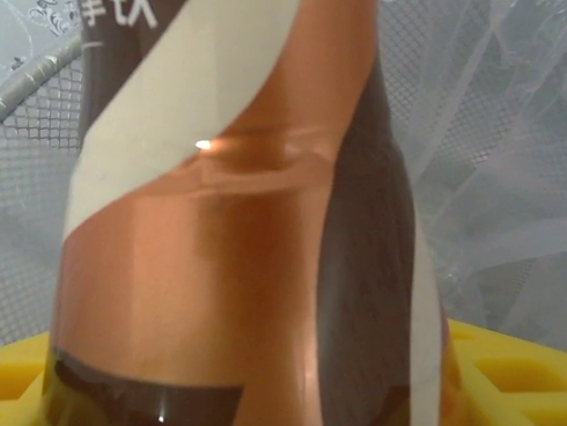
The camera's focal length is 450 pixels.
1. What 3D move, in the hand's own frame, puts the fingertips on the brown bottle (cm)? Answer in JSON. Positive means left and up and forward.
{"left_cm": 0.3, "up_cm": 3.7, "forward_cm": -3.1}
